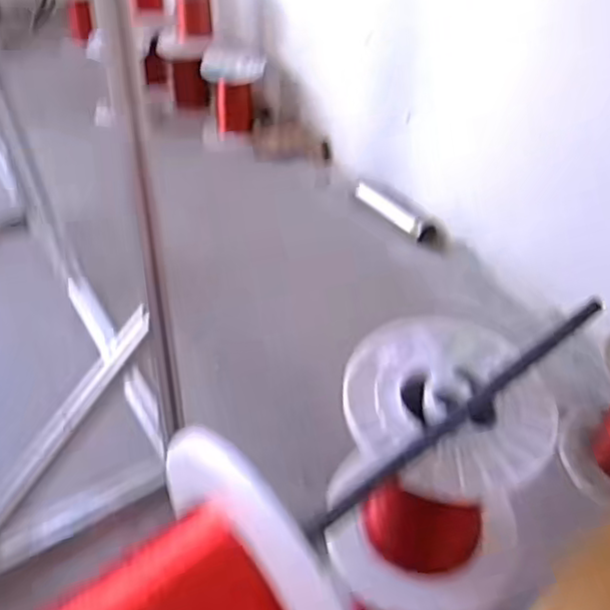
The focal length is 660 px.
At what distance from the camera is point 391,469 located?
569 mm

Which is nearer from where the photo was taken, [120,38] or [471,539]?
[120,38]

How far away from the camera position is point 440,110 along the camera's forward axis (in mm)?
1347

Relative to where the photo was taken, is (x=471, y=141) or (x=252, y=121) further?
(x=252, y=121)

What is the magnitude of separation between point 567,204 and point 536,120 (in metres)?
0.17

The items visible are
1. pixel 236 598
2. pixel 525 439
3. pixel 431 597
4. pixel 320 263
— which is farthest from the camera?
pixel 320 263

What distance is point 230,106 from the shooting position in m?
1.77

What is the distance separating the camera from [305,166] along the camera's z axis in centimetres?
172.4

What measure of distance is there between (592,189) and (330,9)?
0.82 meters

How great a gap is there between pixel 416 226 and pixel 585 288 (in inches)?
15.80

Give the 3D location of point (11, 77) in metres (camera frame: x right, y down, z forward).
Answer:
(-0.572, -0.448, 1.278)

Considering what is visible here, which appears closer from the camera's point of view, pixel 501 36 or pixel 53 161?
pixel 501 36

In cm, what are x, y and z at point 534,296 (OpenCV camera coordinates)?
(45.9, -1.9, 129.4)

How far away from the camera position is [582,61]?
1053 mm

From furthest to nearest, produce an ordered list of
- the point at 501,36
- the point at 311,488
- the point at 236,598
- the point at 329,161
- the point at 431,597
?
the point at 329,161 > the point at 501,36 > the point at 311,488 > the point at 431,597 > the point at 236,598

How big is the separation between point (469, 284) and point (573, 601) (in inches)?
32.01

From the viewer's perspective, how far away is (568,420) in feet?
3.76

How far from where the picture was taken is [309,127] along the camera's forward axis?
5.666 feet

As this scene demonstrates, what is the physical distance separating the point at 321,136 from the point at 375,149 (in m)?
0.21

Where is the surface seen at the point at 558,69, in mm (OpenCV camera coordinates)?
(450, -417, 1096)

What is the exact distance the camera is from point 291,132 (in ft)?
5.76

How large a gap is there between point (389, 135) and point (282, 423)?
28.91 inches

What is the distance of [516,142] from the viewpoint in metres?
1.22
